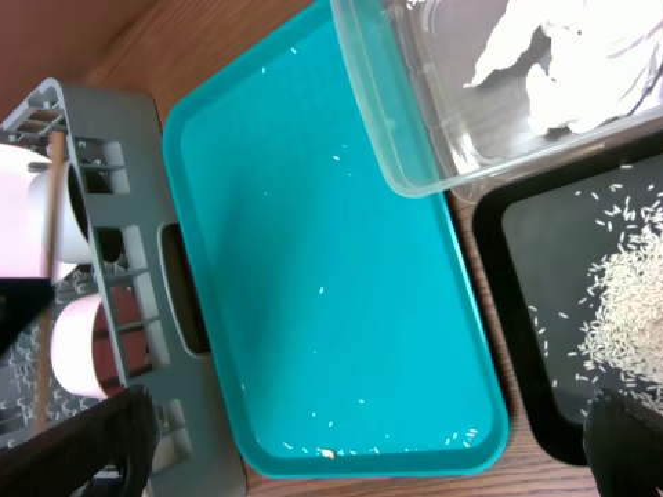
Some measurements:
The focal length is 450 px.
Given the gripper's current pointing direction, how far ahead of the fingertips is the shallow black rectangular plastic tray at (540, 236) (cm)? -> 22.4 cm
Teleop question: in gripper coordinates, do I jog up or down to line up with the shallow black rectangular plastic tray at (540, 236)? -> down
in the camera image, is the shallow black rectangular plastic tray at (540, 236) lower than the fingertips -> no
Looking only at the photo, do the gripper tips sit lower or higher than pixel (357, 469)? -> higher
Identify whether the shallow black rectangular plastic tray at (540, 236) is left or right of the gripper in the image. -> right
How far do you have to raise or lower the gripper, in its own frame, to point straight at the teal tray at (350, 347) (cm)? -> down: 18.4 cm
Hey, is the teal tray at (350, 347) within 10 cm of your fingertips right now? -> no
